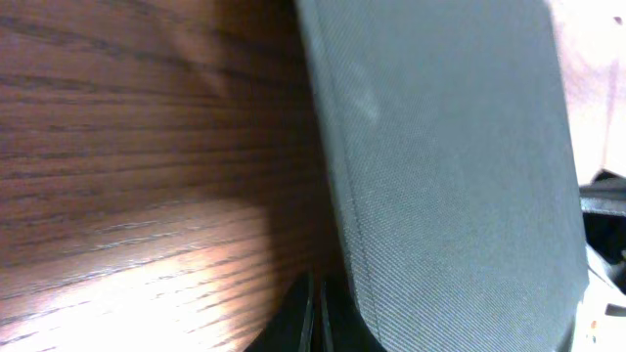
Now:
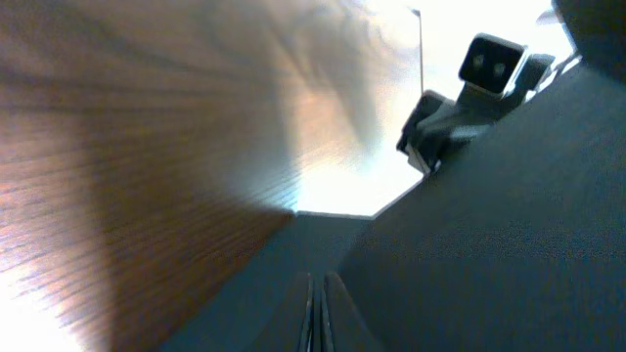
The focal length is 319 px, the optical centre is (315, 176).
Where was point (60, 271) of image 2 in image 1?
[199, 275]
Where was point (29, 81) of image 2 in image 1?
[213, 34]
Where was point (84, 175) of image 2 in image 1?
[245, 160]
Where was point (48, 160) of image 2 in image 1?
[212, 134]
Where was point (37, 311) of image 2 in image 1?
[169, 320]
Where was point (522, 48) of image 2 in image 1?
out of view
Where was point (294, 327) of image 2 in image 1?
on the gripper
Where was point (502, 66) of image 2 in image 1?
out of view
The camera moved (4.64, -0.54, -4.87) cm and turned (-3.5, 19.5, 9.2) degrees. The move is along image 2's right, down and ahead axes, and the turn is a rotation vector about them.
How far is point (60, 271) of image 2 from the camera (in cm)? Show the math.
Match in image 1: (199, 275)
Lens distortion: small
Without the rotation = (199, 275) rotated by (3.5, -19.5, -9.2) degrees = (78, 301)
Shift in y = 301 - 271 = 30 px
Pixels from centre = 301 - 176 = 125 px
Depth = (focal length * move down - pixels from centre * move ahead) / shift = (319 * (-0.54) - 125 * (-4.87)) / 30 = (-172.26 - (-608.75)) / 30 = 436.49 / 30 = 14.5 cm
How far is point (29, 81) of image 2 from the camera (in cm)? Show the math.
Match in image 1: (213, 34)
Lens distortion: small
Without the rotation = (213, 34) rotated by (3.5, -19.5, -9.2) degrees = (35, 9)
Shift in y = 9 - 81 = -72 px
Pixels from centre = 9 - 176 = -167 px
Depth = (focal length * move down - pixels from centre * move ahead) / shift = (319 * (-0.54) - (-167) * (-4.87)) / (-72) = (-172.26 - 813.29) / (-72) = -985.55 / (-72) = 13.7 cm
